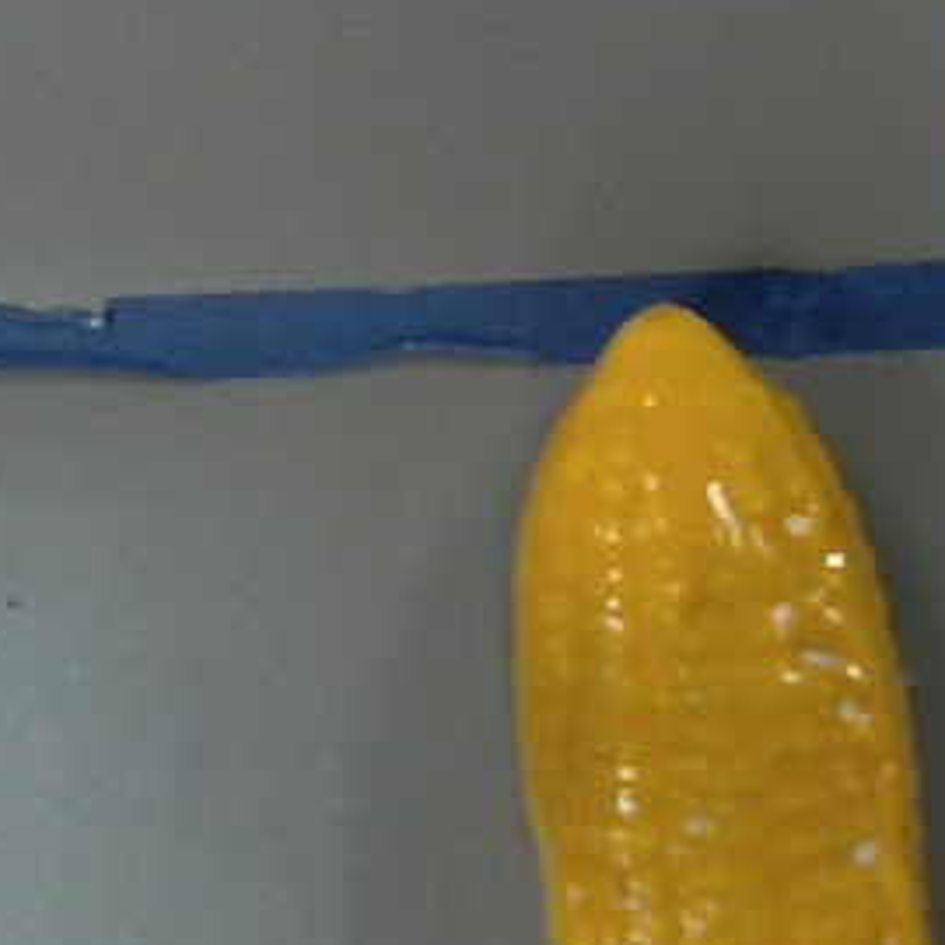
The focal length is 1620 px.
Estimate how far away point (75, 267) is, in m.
0.18
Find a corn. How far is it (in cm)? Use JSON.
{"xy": [715, 712], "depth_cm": 15.2}
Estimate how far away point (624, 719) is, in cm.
15.4
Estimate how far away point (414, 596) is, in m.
0.19
